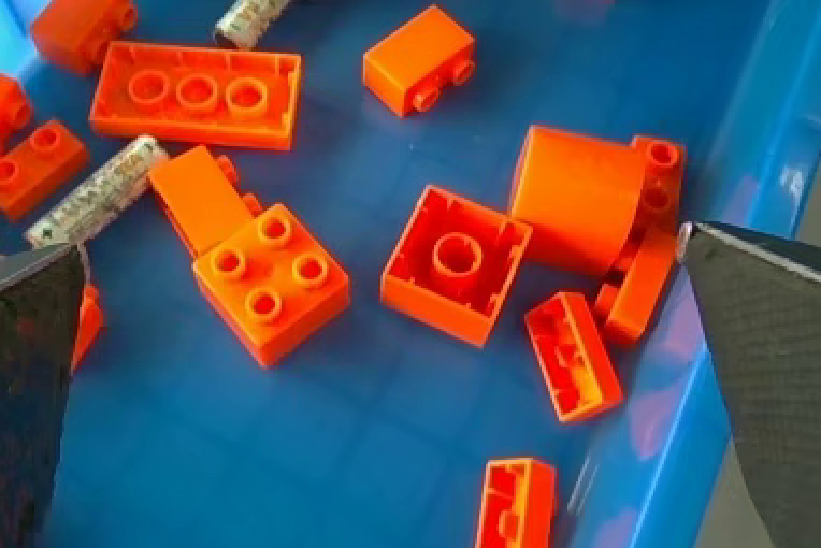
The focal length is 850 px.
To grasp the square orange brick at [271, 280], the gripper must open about 0.031 metres.
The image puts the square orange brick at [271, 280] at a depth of 0.216 metres.
